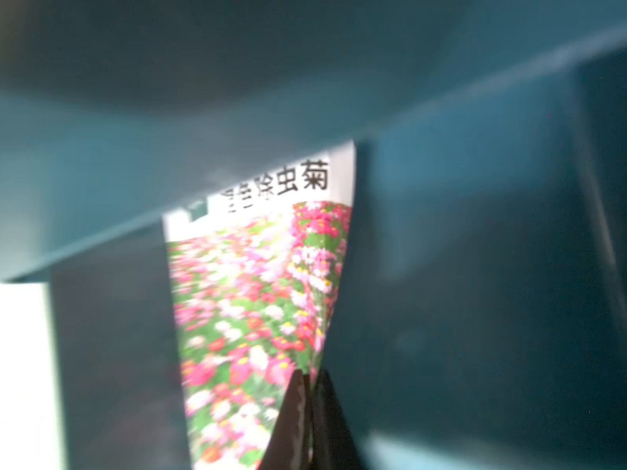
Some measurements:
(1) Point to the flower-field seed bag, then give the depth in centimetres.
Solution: (251, 306), 11.4 cm
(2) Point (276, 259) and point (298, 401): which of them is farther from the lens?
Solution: point (276, 259)
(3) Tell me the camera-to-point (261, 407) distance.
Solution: 11.0 cm
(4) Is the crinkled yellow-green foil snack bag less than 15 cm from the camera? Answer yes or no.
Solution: I'd need a view that shows the crinkled yellow-green foil snack bag, and this one doesn't.
